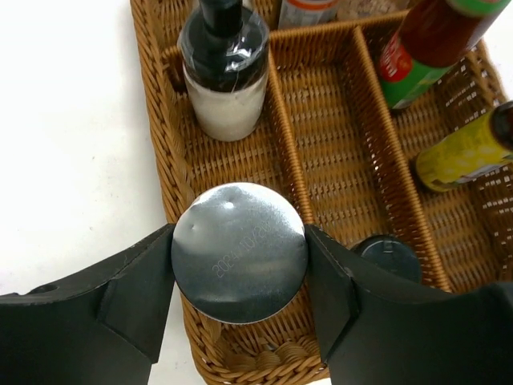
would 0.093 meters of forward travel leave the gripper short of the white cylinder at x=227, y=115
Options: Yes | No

Yes

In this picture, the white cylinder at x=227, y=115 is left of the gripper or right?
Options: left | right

left

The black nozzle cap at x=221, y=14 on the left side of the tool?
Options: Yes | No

Yes

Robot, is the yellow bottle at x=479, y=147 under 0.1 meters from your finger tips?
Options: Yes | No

No

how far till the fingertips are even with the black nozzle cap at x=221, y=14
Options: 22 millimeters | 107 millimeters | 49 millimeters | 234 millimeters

107 millimeters

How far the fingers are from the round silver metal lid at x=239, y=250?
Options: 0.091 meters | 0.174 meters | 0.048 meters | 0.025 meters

0.025 meters

